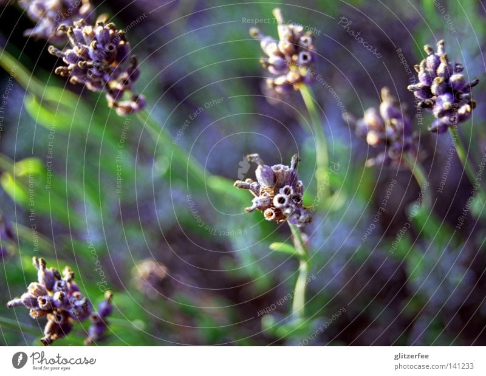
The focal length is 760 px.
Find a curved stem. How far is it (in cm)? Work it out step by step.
Pixel: (318, 142)
Edges: (306, 85), (327, 195)
Span in the image = √((327 − 306)² + (195 − 85)²) = 112 px
Physical span ≈ 3.7 cm
Depth = focal length × physical span / span in the image = 760 × 3.7 / 112 = 25.1 cm
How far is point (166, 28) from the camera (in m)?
0.292
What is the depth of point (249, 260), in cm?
25.9
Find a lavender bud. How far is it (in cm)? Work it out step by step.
Pixel: (101, 62)
Edges: (67, 25), (140, 109)
Span in the image = √((140 − 67)² + (109 − 25)²) = 111 px
Physical span ≈ 3.0 cm
Depth = focal length × physical span / span in the image = 760 × 3.0 / 111 = 20.5 cm
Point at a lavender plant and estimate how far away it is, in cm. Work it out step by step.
Pixel: (282, 208)
Edges: (257, 155), (304, 315)
Span in the image = √((304 − 257)² + (315 − 155)²) = 167 px
Physical span ≈ 4.1 cm
Depth = focal length × physical span / span in the image = 760 × 4.1 / 167 = 18.7 cm
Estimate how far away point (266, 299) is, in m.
0.270
